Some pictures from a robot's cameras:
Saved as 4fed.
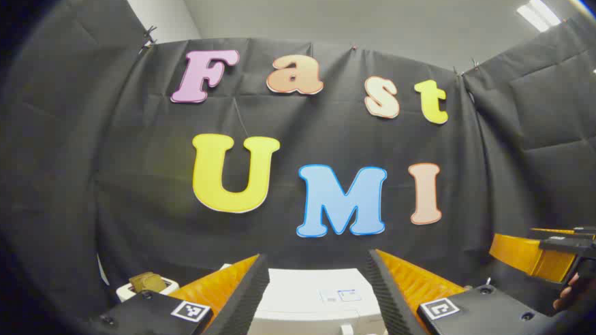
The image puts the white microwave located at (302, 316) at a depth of 34.7 centimeters.
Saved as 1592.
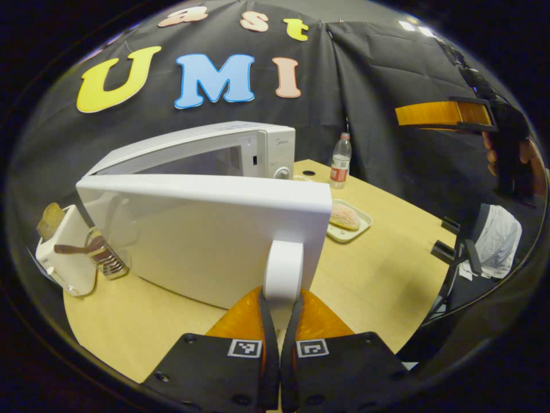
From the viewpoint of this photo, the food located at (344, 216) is 45.3 centimeters away.
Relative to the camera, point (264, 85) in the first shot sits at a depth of 90.1 centimeters.
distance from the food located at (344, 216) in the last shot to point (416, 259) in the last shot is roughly 24.2 centimeters
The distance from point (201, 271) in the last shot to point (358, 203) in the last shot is 54.7 centimeters.
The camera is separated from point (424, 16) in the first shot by 145.8 centimeters.
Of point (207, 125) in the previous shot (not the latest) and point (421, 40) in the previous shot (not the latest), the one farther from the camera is point (421, 40) in the previous shot (not the latest).
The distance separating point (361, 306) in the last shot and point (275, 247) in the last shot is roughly 27.1 centimeters.
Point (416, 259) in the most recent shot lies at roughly 34.7 centimeters from the camera.
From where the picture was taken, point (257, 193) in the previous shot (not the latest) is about 79.0 centimeters away.
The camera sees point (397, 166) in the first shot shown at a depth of 87.6 centimeters.
